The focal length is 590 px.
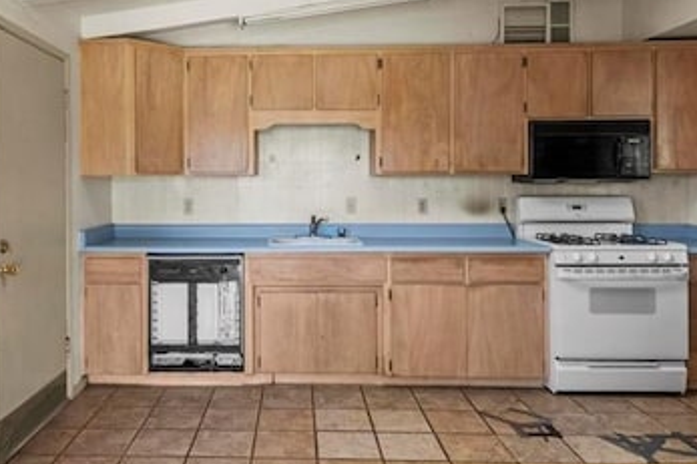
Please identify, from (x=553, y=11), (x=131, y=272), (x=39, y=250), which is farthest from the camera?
(x=553, y=11)

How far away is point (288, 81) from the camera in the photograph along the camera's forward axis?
397 cm

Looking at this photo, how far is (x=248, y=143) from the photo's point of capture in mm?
3971

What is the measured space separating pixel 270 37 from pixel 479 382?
107 inches

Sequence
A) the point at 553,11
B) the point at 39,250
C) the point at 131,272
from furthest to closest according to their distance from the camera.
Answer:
the point at 553,11 → the point at 131,272 → the point at 39,250

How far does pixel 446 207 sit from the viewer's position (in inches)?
175

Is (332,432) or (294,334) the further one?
(294,334)

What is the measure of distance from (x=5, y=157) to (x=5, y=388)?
1.09 m

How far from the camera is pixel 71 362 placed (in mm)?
3484

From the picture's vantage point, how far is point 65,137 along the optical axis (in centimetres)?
335

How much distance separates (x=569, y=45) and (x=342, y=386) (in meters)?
2.71

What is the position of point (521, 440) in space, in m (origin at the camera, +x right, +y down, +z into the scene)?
(0.83, 1.03, 3.23)

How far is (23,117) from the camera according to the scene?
280 cm

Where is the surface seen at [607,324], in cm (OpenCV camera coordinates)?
(152, 54, 389)

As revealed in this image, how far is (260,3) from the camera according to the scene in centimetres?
357

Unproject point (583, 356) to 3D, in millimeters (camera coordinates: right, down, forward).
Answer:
(1371, 728, 3877)

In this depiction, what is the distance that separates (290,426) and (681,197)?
3.25 m

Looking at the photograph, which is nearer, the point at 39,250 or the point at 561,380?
the point at 39,250

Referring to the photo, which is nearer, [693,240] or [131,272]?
[131,272]

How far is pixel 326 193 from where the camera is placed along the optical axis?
14.3ft

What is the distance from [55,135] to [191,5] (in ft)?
3.82

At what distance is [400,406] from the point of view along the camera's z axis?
361cm

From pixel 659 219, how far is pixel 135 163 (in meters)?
3.70
